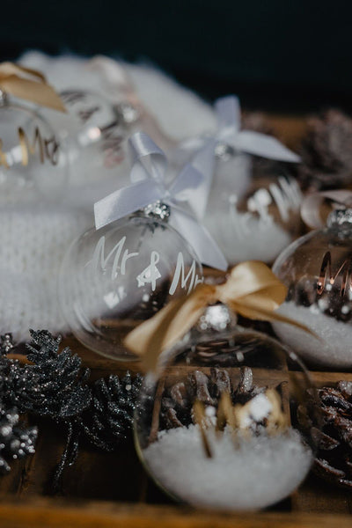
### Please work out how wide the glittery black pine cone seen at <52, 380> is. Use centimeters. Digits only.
3.5

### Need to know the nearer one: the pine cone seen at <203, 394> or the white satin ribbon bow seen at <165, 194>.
pine cone

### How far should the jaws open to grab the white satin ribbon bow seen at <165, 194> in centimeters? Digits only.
8.0

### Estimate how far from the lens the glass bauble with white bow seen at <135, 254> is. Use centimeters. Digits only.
40.1

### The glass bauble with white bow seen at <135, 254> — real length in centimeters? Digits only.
10.3

